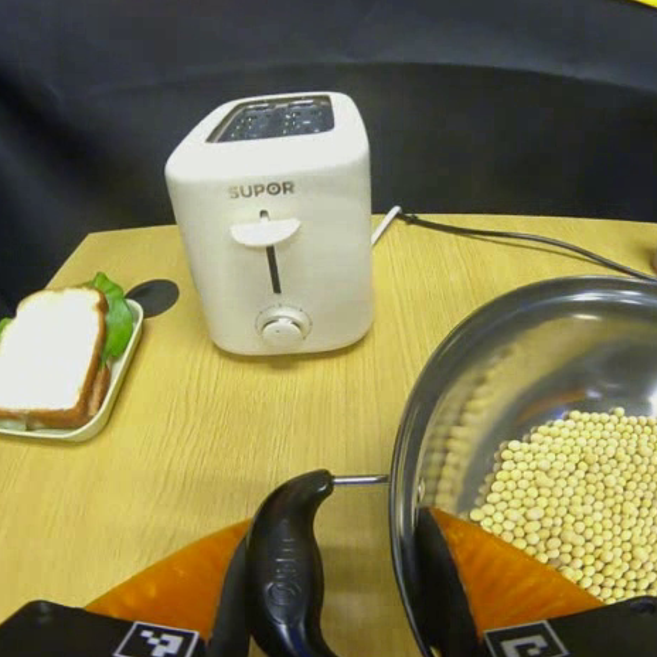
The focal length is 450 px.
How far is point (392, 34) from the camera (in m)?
0.41
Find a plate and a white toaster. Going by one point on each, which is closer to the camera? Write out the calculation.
Plate: pixel (115, 367), depth ≈ 28.1 cm
White toaster: pixel (266, 172), depth ≈ 21.2 cm
Depths: 21.2 < 28.1
Closer to the camera: white toaster
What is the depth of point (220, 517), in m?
0.22
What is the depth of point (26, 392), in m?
0.23
